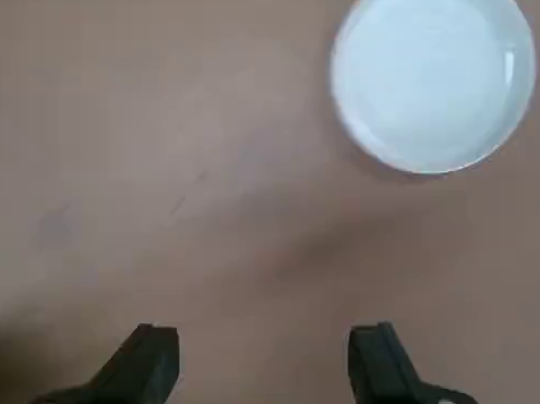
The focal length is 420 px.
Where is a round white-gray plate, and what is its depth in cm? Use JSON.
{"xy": [432, 66], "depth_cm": 39.6}
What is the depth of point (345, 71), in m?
0.39
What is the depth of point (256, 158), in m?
0.41
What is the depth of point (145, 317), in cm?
42.6
